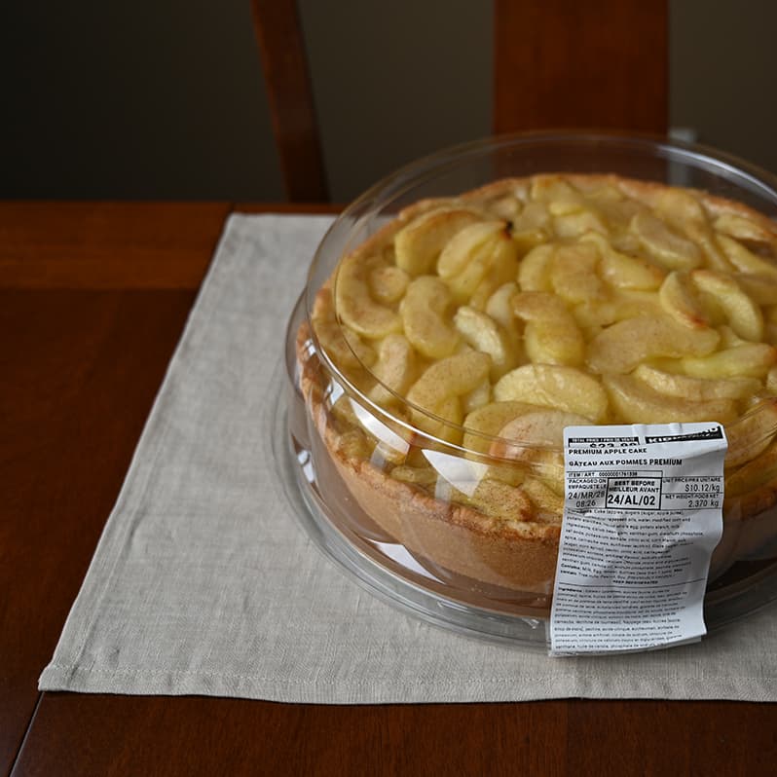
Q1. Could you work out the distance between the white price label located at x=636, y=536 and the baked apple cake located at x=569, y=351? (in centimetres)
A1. roughly 11.2 centimetres

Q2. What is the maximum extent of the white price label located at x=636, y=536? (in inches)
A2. roughly 4.0 inches

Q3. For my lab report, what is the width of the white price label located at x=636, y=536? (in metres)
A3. roughly 0.064 metres

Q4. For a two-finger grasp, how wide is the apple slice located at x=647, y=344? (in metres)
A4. roughly 0.020 metres

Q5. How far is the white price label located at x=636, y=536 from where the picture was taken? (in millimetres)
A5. roughly 713 millimetres

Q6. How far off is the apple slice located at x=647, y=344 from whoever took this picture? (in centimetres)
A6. roughly 79.0 centimetres

